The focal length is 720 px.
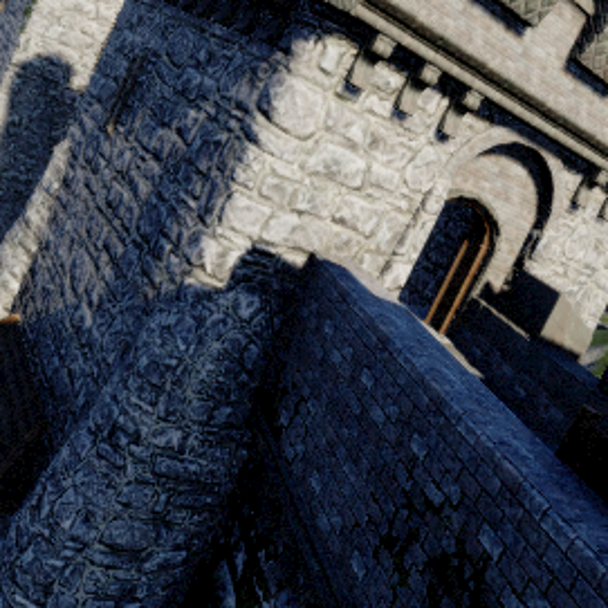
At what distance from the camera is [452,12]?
33.6 feet

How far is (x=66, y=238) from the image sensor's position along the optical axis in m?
16.6

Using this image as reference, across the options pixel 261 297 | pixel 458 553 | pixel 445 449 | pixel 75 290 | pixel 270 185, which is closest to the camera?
pixel 458 553

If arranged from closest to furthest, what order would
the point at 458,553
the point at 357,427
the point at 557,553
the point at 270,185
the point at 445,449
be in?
the point at 557,553, the point at 458,553, the point at 445,449, the point at 357,427, the point at 270,185

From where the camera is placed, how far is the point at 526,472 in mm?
6403

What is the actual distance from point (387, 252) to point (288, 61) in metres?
3.70

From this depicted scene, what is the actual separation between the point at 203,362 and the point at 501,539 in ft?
19.6

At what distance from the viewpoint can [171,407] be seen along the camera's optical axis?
1130 cm

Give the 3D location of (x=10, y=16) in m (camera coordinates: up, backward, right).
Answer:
(11.46, -29.58, -11.37)

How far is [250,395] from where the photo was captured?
1193 centimetres

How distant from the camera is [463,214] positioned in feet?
59.2

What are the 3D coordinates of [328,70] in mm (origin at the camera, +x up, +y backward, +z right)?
(3458, -10377, 391)

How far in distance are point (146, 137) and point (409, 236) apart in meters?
5.59

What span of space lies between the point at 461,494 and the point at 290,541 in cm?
363

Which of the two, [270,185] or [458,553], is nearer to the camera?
[458,553]

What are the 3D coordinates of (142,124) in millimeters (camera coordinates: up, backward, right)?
(3609, -14629, -3103)

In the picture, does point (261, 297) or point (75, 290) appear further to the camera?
point (75, 290)

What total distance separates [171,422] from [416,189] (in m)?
5.36

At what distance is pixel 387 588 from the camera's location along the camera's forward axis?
7.55 meters

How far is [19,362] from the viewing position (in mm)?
16147

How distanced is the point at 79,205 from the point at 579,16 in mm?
11111

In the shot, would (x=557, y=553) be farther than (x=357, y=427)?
No

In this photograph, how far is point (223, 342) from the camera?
11.3m
